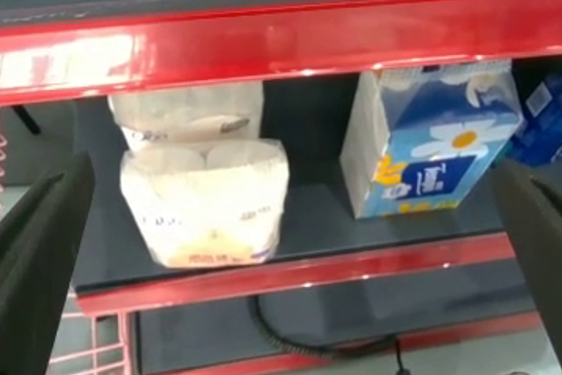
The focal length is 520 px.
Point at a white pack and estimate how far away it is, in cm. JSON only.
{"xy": [203, 189], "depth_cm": 49.5}
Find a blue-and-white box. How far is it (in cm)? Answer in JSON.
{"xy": [435, 122], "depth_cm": 48.1}
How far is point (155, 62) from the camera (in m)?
0.258
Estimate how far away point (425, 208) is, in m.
0.649
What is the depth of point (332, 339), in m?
1.002
